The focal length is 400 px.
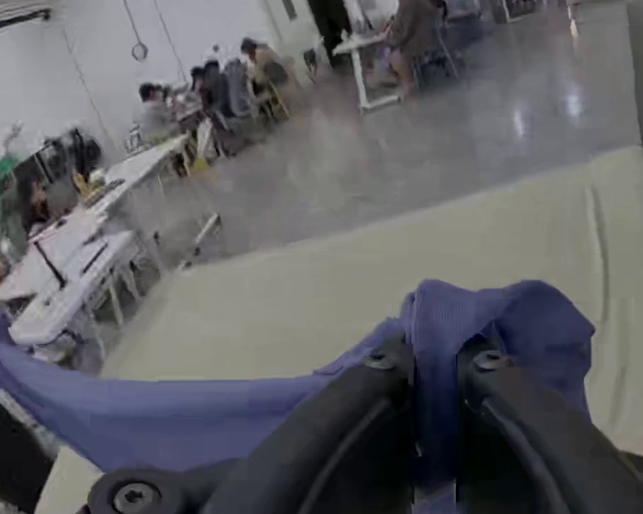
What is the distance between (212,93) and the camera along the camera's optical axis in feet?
14.912

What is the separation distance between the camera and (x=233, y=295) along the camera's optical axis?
141.0 cm

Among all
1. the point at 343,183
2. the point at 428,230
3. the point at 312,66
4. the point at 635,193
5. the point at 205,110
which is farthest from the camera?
the point at 312,66

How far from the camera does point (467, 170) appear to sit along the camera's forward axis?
247.7 centimetres

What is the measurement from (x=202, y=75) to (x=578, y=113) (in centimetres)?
425.1

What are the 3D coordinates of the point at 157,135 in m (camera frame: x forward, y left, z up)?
(4.641, 2.072, 1.353)

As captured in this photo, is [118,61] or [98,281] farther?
[118,61]

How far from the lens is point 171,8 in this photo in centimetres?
626.4

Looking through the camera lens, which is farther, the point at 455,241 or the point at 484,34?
the point at 484,34

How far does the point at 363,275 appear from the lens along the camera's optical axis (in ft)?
3.940

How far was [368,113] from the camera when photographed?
4225mm

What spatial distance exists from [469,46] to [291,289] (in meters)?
5.300

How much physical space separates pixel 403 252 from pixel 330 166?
239.8 cm

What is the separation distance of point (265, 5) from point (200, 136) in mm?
3003

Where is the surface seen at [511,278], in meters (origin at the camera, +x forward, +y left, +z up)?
(0.911, -0.455, -0.066)

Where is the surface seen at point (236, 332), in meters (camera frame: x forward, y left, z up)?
(1.245, 0.266, -0.237)

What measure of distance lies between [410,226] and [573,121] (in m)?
2.023

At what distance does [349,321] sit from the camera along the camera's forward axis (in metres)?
1.073

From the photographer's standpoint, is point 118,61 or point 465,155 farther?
point 118,61

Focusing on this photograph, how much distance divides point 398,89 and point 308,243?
3.408 metres

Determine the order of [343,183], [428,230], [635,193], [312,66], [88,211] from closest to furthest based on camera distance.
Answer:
[635,193] < [428,230] < [88,211] < [343,183] < [312,66]

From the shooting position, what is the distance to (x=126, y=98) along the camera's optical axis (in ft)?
24.613

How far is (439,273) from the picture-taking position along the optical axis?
1051 mm
